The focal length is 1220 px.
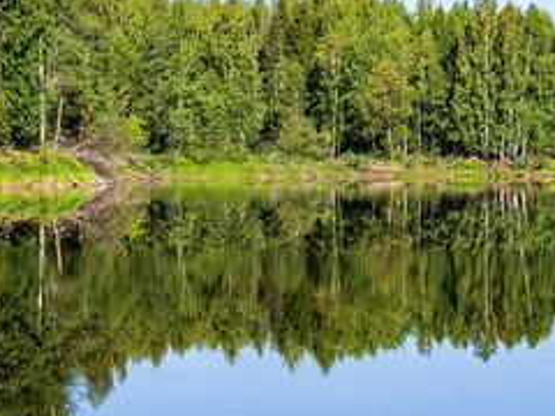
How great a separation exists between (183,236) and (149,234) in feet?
4.52

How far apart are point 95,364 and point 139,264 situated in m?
12.8

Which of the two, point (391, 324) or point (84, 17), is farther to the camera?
point (84, 17)

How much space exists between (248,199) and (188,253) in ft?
109

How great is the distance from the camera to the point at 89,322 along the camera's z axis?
2136cm

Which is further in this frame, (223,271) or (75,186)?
(75,186)

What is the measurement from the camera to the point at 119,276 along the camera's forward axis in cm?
2805

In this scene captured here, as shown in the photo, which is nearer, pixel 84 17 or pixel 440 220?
pixel 440 220

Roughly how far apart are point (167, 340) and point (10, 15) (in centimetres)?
5378

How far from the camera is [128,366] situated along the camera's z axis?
1795cm

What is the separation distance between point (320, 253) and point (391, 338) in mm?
13828

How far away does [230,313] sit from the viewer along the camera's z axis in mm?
23146

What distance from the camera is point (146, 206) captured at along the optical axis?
56242 millimetres

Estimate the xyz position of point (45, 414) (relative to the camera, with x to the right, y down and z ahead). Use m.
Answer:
(-2.72, 2.41, 14.43)

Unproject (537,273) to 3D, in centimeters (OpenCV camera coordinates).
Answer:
(618, 155, 2919)

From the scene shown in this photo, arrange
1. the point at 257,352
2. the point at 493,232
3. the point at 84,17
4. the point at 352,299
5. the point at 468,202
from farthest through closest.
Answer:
the point at 84,17 > the point at 468,202 > the point at 493,232 > the point at 352,299 > the point at 257,352

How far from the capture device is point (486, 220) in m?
48.9

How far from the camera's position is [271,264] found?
1226 inches

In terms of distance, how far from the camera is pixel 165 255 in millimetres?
32733

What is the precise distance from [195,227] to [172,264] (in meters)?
12.7

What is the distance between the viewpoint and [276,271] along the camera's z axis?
1166 inches

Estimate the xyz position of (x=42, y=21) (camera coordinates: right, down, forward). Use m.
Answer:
(-13.76, -10.90, 70.85)

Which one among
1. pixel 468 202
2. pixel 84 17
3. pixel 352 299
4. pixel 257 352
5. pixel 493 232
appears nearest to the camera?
pixel 257 352
